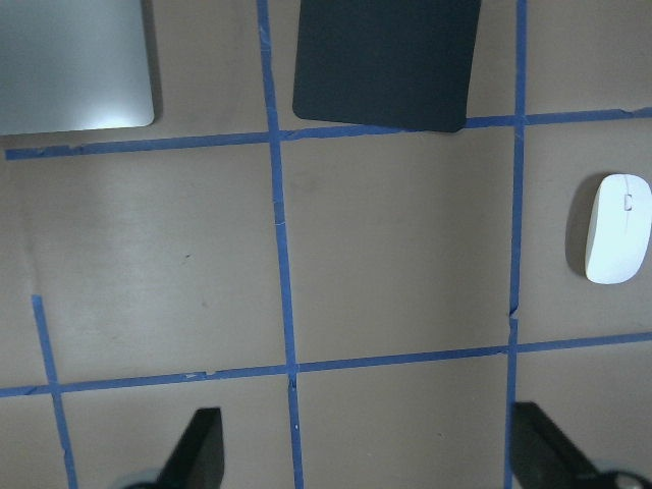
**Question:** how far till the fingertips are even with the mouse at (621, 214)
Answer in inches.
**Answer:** About 12.1 in.

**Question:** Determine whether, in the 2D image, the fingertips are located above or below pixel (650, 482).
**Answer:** Above.

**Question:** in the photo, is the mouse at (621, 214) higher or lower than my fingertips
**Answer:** Higher.

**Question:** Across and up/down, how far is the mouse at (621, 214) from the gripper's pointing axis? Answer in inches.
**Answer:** Right 10.8 in; up 2.3 in.

